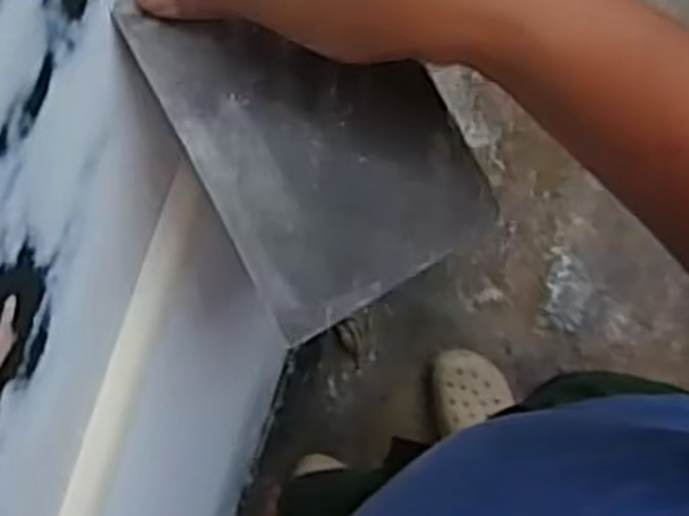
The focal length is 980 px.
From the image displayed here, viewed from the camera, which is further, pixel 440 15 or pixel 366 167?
pixel 366 167

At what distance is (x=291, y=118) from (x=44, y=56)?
0.292ft

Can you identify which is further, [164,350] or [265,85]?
[164,350]

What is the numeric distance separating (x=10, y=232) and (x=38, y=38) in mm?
66

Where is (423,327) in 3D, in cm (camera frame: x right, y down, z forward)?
(11.7, 10.2, 144.1)

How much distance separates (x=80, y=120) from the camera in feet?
1.18

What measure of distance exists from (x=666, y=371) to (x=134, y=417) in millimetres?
1173

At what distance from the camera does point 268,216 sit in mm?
355

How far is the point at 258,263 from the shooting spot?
1.156 ft

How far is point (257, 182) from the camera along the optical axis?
1.173ft

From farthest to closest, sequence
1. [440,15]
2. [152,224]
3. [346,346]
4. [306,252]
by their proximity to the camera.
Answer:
[346,346] > [152,224] > [306,252] > [440,15]

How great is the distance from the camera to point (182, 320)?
16.68 inches

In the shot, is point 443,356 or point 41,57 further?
point 443,356

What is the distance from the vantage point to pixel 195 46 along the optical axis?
0.37 metres

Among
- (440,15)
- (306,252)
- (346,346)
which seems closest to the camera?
(440,15)

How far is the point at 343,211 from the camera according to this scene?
35.8 centimetres

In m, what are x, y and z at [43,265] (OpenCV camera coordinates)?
(-0.107, 0.003, 0.355)

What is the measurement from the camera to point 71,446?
389 mm

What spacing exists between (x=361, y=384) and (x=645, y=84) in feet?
3.79

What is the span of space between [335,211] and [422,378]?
111.3 centimetres

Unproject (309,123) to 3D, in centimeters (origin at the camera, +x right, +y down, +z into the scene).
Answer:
(-1.3, -5.1, 36.8)

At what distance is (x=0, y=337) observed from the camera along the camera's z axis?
1.126ft

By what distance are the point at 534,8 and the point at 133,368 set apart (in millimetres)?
216
